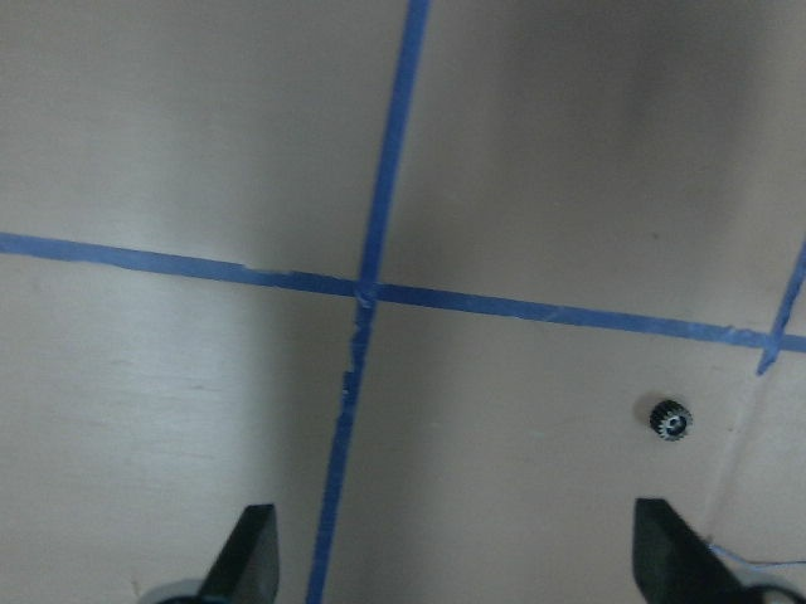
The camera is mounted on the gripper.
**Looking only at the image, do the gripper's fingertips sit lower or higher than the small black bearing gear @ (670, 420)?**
The gripper's fingertips are lower in the image.

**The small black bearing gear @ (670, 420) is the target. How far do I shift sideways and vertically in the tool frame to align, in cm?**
Shift 13.7 cm to the right and 2.6 cm down.

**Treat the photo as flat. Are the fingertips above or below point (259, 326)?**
In the photo, the fingertips are below point (259, 326).

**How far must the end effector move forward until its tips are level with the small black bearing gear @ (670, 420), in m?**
About 0.166 m, forward only.

